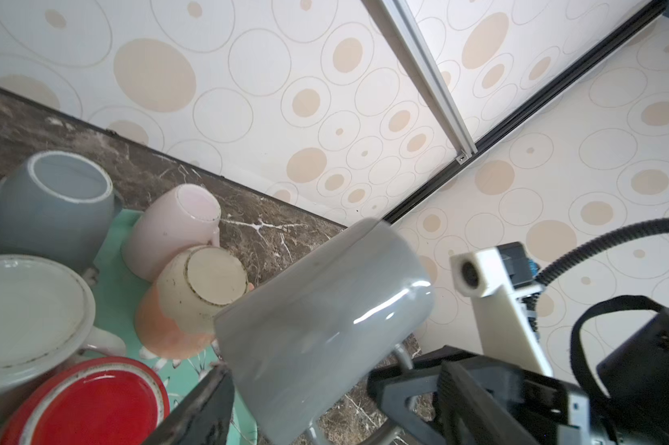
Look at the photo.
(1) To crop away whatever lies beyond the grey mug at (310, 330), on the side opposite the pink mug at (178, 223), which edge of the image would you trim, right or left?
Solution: right
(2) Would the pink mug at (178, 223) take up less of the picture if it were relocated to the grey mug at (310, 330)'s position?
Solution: no
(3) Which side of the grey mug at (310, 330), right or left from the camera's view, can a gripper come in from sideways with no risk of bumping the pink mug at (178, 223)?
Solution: right
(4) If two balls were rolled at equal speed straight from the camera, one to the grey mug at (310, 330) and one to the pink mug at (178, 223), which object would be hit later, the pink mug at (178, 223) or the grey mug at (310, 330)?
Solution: the pink mug
